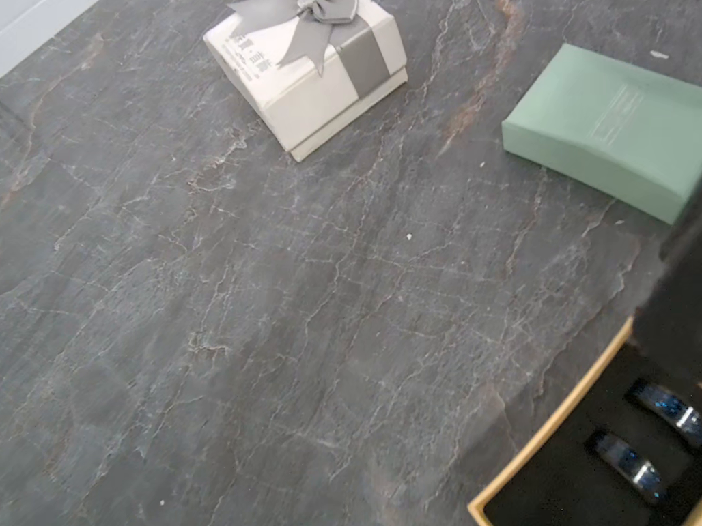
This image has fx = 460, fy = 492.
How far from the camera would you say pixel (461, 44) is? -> 25.0 centimeters
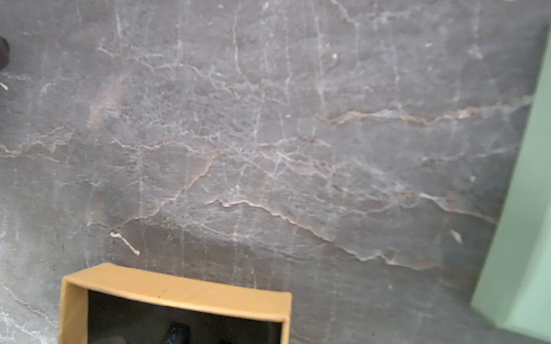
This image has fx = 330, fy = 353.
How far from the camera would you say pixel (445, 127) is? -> 11.5 centimeters
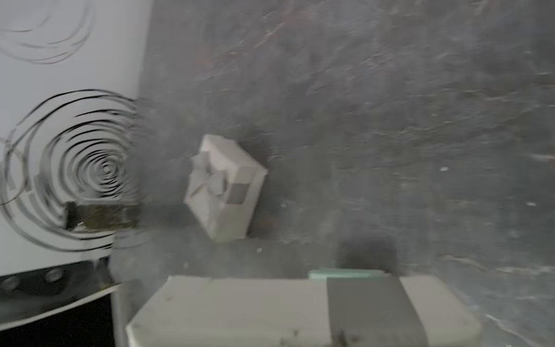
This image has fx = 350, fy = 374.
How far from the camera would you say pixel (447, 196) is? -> 19.6 centimeters
